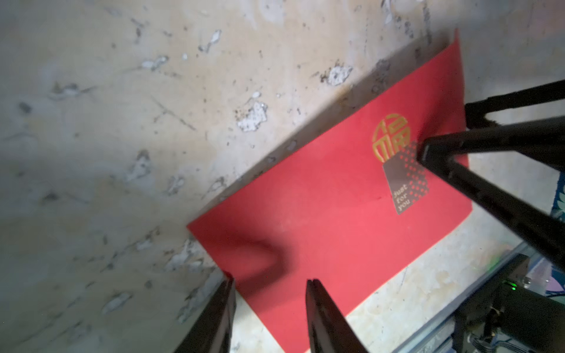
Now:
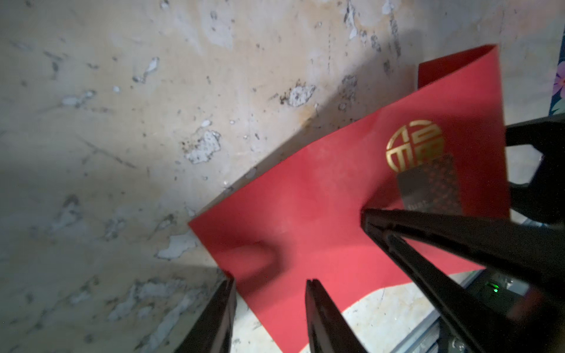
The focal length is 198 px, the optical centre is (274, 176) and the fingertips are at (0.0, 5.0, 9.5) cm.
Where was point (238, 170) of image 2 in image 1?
[281, 142]
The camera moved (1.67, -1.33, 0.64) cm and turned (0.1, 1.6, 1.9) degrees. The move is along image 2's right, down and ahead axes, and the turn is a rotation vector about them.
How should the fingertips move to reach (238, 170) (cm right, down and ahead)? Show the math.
In image 1: (281, 142)
Lens distortion: small
With the camera's turn undone = (281, 142) rotated by (-0.1, -1.6, -1.9) degrees = (274, 142)
Shift in x = 274 - 238 = 36 px
Pixels from centre = 274 - 274 = 0 px
Depth = (focal length * move right - pixels from centre * move ahead) / shift = (198 * 1.67 - 0 * 0.64) / 36 = (330.66 - 0) / 36 = 330.66 / 36 = 9.2 cm
Right of the camera = (x - centre x) * depth / focal length = (238 - 274) * 9.2 / 198 = -1.7 cm
Down from the camera = (y - centre y) * depth / focal length = (170 - 176) * 9.2 / 198 = -0.3 cm
From the fingertips = (right, down, depth) - fingertips = (-1.7, -0.3, 9.2) - (0.0, 5.0, 9.5) = (-1.7, -5.3, -0.3) cm
Would closing now pinch that exact spot? no
